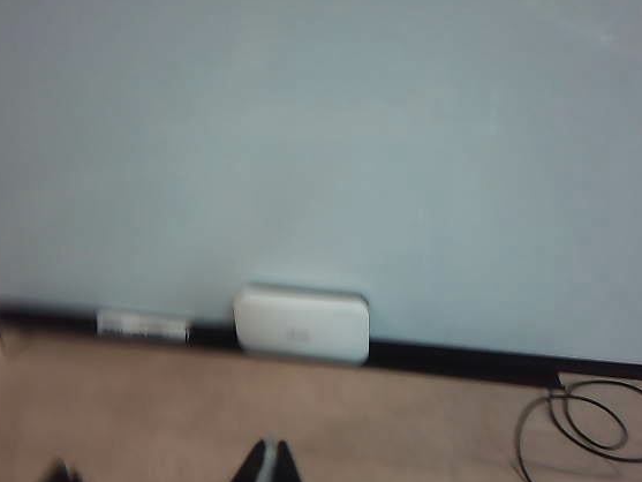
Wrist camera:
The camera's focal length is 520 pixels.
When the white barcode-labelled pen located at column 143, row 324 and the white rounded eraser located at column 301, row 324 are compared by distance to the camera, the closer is the white rounded eraser.
